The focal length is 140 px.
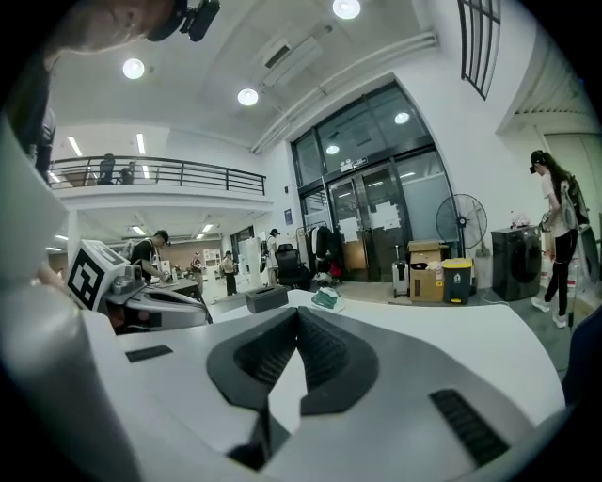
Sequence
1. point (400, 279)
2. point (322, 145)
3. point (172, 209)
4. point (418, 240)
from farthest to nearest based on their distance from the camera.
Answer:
point (322, 145) → point (172, 209) → point (418, 240) → point (400, 279)

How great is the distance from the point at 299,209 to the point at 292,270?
6.142ft

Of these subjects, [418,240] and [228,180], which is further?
[228,180]

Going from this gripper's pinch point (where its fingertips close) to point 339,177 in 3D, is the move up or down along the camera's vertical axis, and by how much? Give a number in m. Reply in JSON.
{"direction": "up", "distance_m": 1.551}

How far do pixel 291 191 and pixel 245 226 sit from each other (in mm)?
2927

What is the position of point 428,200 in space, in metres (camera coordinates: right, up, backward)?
(2.359, 0.701, -2.055)

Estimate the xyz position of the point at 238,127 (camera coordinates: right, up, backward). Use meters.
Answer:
(-1.995, 3.575, -3.657)

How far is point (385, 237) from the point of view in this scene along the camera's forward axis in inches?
105.42

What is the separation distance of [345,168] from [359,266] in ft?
7.657

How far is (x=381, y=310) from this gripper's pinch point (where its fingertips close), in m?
0.598

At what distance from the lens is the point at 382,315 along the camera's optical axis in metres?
0.477

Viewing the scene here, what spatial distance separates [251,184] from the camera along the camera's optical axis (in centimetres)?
437.6

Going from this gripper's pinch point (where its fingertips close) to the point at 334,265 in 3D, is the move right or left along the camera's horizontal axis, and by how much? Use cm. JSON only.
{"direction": "right", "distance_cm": 74.2}

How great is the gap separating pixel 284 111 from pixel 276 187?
94.26 inches

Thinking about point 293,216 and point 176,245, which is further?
point 176,245

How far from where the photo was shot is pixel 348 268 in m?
3.309

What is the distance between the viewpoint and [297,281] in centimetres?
289.9

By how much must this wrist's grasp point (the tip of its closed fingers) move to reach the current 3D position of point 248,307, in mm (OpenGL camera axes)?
(-278, -323, -605)

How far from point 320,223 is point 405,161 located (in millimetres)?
2302

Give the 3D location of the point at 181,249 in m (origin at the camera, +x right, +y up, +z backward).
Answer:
(-5.417, -0.458, -5.319)

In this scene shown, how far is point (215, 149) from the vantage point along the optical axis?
360.2 centimetres

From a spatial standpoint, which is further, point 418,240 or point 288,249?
point 288,249

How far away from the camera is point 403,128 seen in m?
2.168

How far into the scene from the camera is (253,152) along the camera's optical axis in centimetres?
466.1

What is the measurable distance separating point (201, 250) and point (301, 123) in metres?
6.249

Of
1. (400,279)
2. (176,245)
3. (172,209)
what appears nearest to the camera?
(400,279)

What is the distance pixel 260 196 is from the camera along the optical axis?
431.9 centimetres
